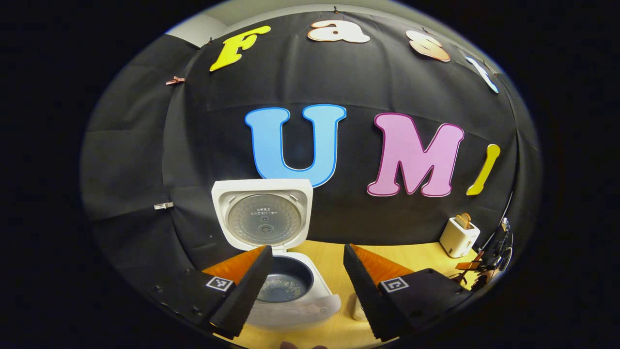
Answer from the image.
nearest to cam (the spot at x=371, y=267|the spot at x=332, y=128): the spot at x=371, y=267
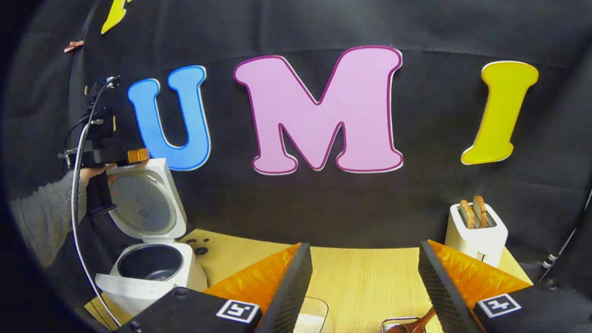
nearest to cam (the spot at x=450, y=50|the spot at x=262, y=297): the spot at x=262, y=297
